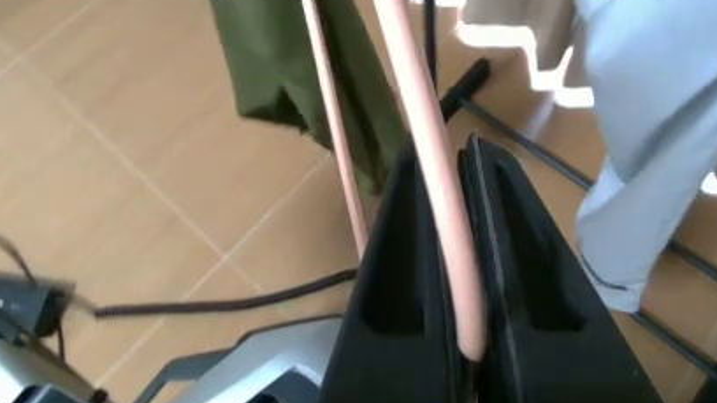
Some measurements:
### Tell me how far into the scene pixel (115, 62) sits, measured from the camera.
4.5 feet

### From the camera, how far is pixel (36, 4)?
4.9 feet

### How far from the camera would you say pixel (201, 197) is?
4.1 feet

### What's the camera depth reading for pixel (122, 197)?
4.2 feet

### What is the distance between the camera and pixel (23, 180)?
4.4 feet

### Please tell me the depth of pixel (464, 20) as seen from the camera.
3.9 feet

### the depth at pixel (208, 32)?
4.5 feet

